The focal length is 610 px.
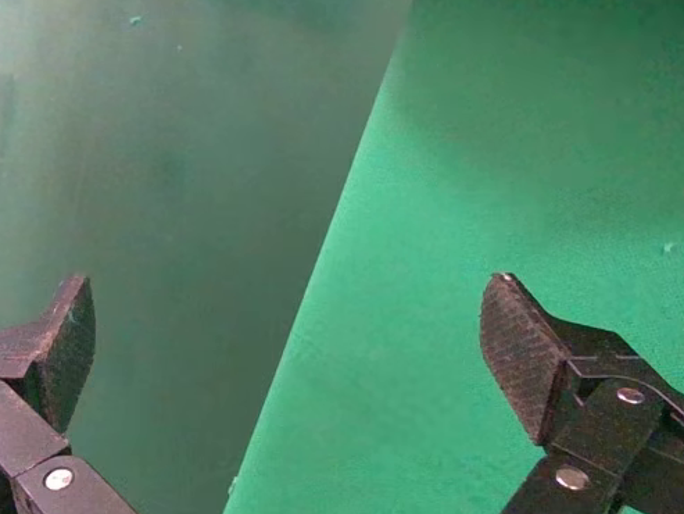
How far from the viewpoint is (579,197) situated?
0.859 ft

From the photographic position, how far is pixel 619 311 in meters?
0.259

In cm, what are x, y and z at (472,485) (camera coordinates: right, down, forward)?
(6.2, 11.1, 30.4)

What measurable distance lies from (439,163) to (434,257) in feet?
0.148

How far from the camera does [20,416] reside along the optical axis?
9.5 centimetres

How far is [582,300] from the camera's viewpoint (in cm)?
26.6

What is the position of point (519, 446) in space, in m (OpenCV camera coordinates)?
(0.079, 0.086, 0.288)

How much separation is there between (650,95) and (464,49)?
78mm

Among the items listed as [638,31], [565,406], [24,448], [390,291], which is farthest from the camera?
[390,291]

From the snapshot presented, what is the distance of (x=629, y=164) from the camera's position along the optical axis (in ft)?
0.821

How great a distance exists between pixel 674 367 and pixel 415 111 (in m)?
0.152

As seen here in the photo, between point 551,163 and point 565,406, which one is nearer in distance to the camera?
point 565,406

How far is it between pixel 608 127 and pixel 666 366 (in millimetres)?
95

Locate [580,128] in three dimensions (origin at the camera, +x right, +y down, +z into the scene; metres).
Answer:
(0.094, -0.051, 0.258)

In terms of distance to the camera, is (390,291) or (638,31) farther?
(390,291)

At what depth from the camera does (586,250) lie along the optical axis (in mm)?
263

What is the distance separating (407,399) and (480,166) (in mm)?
123

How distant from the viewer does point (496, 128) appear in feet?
0.912

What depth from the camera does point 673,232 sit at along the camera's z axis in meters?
0.245

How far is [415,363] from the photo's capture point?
31.4cm

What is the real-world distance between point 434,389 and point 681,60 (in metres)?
0.172

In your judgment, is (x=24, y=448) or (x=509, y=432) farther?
(x=509, y=432)

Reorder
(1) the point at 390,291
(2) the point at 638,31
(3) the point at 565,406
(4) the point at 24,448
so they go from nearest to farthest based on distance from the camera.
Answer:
(4) the point at 24,448
(3) the point at 565,406
(2) the point at 638,31
(1) the point at 390,291
